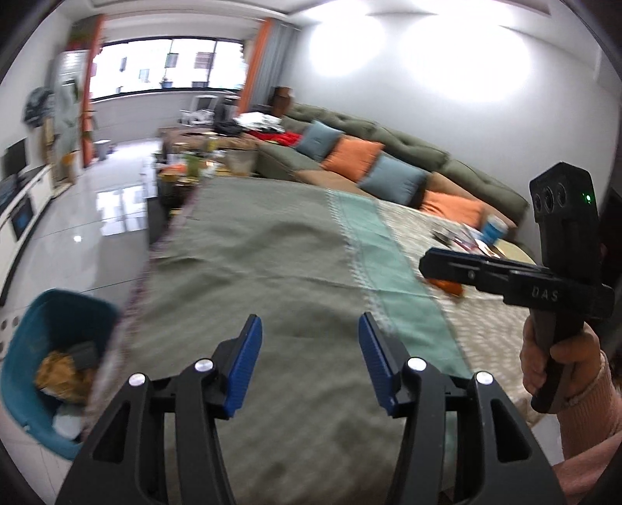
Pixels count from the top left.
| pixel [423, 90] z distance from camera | 1.53 m |
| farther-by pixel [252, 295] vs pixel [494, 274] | 0.07 m |
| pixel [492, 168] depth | 1.29 m |
